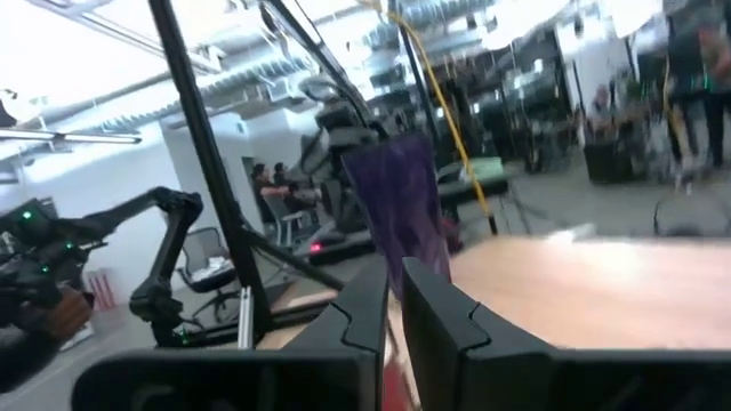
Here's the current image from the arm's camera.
How far from the camera would you say the spot at (80, 55) is? No need to be exact. Use a full sentence. Answer: The camera sees the spot at (80, 55) at a depth of 333cm.
Which is at a greater distance from the camera, the spot at (713, 201) or the spot at (587, 263)? Use a full sentence. Answer: Comparing the spot at (713, 201) with the spot at (587, 263), the object at greater depth is the spot at (713, 201).
How much extra depth does the spot at (552, 265) have over the spot at (443, 328)? No need to be exact. Use a full sentence. Answer: The range offset of the spot at (552, 265) beyond the spot at (443, 328) is 30cm.
camera to the spot at (123, 45) distance pls
No need to be exact. Use a full sentence. Answer: The z-distance from the camera to the spot at (123, 45) is 340cm.
I'd like the distance from the camera to the spot at (231, 49). No need to be exact. Use a full sentence. Answer: In camera coordinates, the spot at (231, 49) has a depth of 391cm.
Determine the distance from the spot at (80, 55) to the spot at (123, 45). No need to be exact. Use a full sentence. Answer: A straight line from the spot at (80, 55) to the spot at (123, 45) would be 38cm long.
